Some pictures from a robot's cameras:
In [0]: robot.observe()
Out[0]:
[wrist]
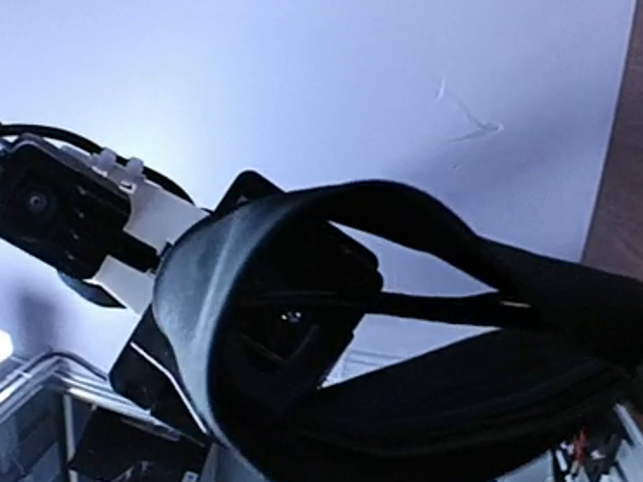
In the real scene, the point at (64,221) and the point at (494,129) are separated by 23.9 inches, point to point.
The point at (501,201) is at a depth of 28.5 inches.
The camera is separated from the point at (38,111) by 31.2 inches.
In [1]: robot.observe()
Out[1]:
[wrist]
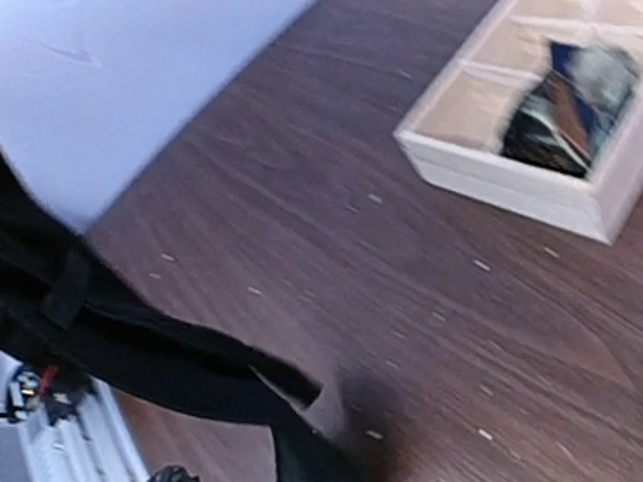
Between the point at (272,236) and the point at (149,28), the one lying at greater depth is the point at (149,28).
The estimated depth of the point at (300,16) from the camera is 29.6 inches.
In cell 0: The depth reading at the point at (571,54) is 25.9 inches.
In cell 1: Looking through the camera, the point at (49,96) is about 27.0 inches away.
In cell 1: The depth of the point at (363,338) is 15.8 inches.
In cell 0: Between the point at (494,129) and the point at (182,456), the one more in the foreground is the point at (494,129).
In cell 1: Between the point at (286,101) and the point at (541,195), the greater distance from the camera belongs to the point at (286,101).
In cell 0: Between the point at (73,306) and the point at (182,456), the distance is 12.8 inches.
